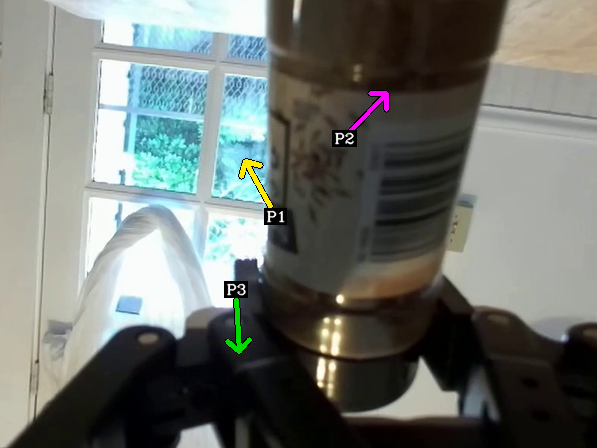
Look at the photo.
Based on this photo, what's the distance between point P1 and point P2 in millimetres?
1474
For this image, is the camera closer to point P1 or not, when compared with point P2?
no
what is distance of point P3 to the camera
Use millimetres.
109
